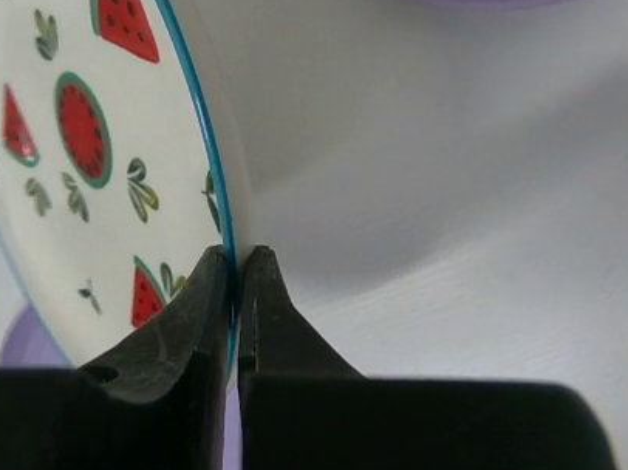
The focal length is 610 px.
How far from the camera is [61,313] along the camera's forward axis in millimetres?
262

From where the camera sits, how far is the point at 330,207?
0.304m

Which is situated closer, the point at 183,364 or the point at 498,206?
the point at 183,364

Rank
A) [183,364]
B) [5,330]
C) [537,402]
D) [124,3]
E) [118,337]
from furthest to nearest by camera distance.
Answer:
[5,330] → [118,337] → [124,3] → [183,364] → [537,402]

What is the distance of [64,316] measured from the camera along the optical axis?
0.856 feet

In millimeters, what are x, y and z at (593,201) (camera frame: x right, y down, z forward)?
(118, -15, 266)

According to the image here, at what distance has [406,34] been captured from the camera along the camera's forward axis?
273 millimetres

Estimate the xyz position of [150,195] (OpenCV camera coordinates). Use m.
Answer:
(-0.051, -0.012, 0.184)

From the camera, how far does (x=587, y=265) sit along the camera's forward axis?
273 millimetres

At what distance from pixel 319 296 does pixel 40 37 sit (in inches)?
7.11

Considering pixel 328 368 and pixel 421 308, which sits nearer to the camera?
pixel 328 368

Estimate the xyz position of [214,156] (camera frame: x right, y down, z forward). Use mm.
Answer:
(-21, -17, 127)

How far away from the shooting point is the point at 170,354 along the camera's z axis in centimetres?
8.3

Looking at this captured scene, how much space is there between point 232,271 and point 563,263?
0.194 m

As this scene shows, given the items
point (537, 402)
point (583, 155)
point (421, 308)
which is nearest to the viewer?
point (537, 402)

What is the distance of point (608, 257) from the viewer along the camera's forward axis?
270mm

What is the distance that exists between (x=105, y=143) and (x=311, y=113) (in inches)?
4.88

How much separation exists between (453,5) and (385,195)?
0.300 feet

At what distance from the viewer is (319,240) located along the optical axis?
309mm

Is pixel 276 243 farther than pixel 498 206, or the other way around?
pixel 276 243

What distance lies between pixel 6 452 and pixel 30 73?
0.224 m

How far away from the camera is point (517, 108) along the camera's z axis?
0.267 meters

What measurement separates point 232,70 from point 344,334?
14.6 cm
